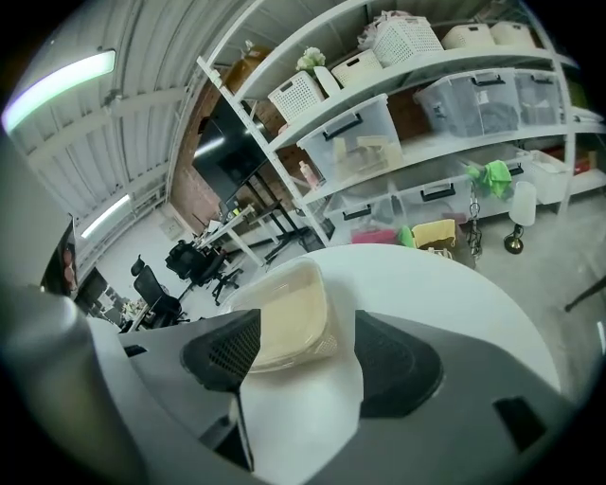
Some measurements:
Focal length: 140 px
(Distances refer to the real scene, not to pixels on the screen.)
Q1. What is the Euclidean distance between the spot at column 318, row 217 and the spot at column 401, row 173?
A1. 71.4 cm

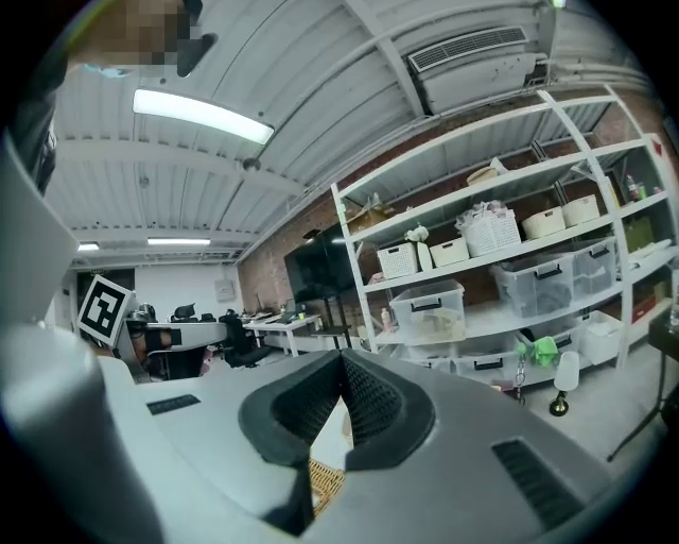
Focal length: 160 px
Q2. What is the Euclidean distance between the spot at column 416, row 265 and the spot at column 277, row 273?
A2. 272.2 cm

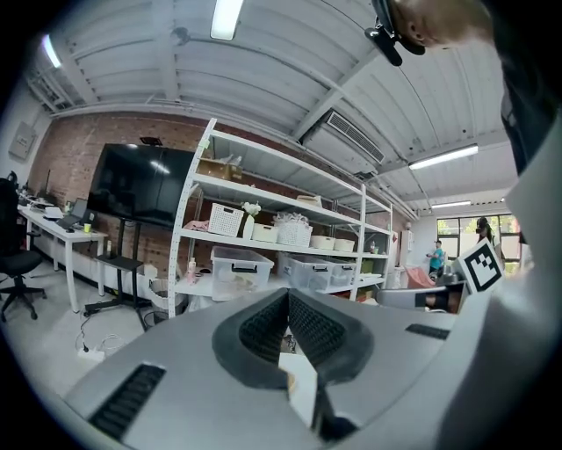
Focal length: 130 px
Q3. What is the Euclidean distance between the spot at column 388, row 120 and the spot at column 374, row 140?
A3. 47.8 cm

